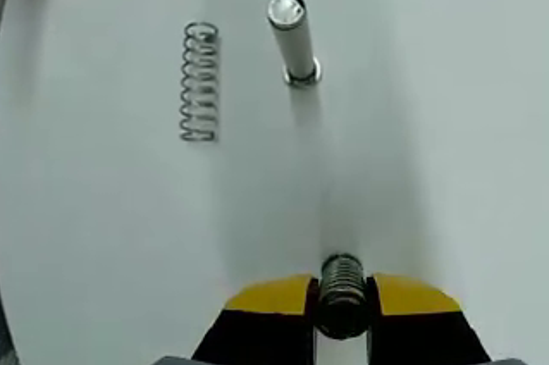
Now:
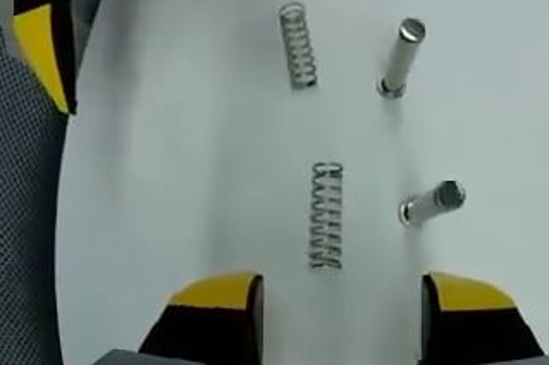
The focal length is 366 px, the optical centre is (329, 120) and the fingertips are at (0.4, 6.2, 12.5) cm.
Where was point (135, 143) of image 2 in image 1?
[45, 47]
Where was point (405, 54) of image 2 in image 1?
out of view
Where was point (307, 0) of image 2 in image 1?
out of view
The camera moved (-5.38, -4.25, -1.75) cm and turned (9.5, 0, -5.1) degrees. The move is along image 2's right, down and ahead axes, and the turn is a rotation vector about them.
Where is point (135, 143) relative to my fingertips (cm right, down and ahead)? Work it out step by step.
Match in image 1: (45, 47)
Lens distortion: too large to triangulate
Depth ≈ 18.9 cm
Right of the camera ≈ -11.1 cm
Down from the camera ≈ 1.3 cm
Offset = (right, down, depth) − fingertips = (-11.1, 1.3, 18.9) − (0.4, 6.2, 12.5) = (-11.5, -4.9, 6.4) cm
Between the fingers? no
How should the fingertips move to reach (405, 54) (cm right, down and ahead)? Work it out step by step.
Match in image 1: out of view, so can't triangulate
Depth ≈ 16.3 cm
Right of the camera = (x − centre x) × depth / focal length = (405 − 329) × 16.3 / 366 = 3.4 cm
Down from the camera = (y − centre y) × depth / focal length = (54 − 120) × 16.3 / 366 = -2.9 cm
Offset = (right, down, depth) − fingertips = (3.4, -2.9, 16.3) − (0.4, 6.2, 12.5) = (3.0, -9.1, 3.8) cm
Between the fingers? no
